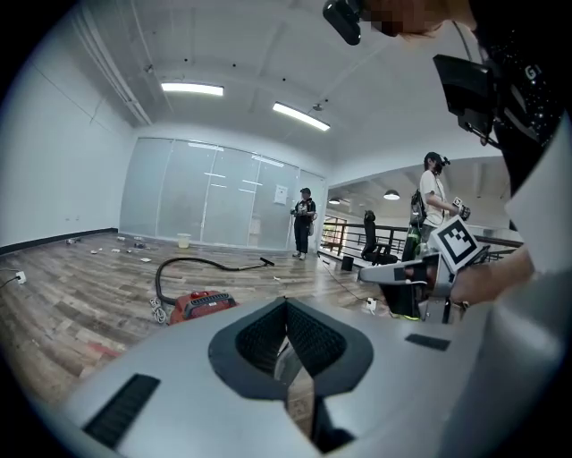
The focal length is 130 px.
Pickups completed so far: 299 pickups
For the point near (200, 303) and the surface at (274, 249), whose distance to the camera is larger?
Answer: My answer is the surface at (274, 249).
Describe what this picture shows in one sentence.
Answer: A fisheye view over a grey gripper shows a bright room with a wood-look floor, a red machine with a black hose, frosted glass panels and people standing around.
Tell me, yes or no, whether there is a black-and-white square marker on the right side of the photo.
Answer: Yes, a black-and-white square marker is visible on the right side.
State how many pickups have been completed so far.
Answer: So far, 299 pickups have been completed.
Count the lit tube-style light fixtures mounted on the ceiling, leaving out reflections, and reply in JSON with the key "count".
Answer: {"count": 2}
